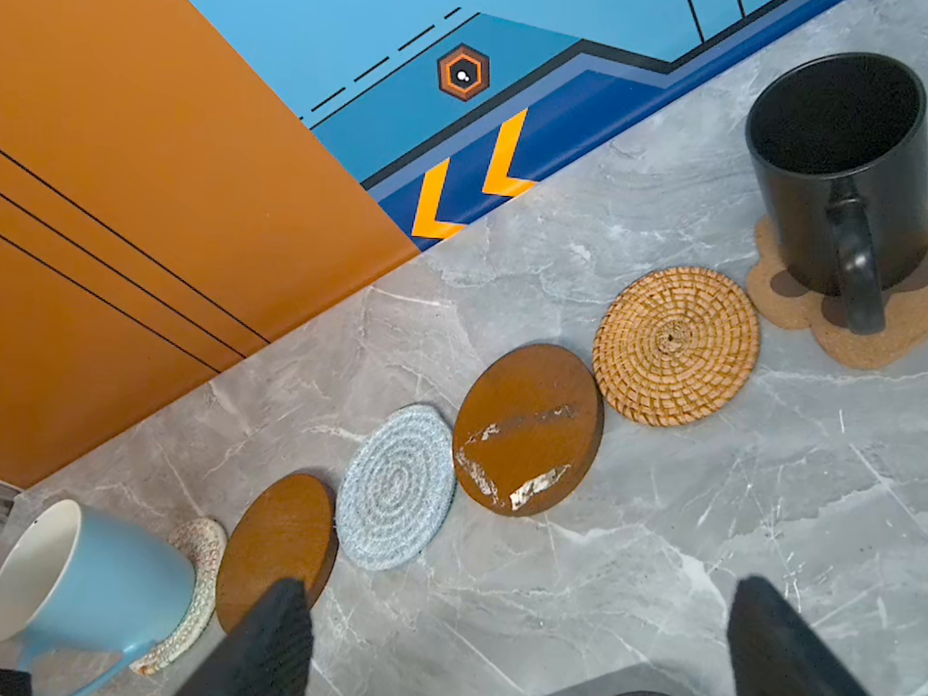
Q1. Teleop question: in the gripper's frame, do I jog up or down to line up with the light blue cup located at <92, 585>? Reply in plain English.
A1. For pointing at the light blue cup located at <92, 585>, the required vertical shift in the gripper's own frame is down.

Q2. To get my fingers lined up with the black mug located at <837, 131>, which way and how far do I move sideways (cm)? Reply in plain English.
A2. Measured left/right from the fingertips, the black mug located at <837, 131> sits 17.8 centimeters right.

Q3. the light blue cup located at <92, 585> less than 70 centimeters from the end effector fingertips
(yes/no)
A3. yes

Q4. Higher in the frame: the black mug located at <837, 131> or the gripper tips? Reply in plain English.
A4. The black mug located at <837, 131> is higher in the frame.

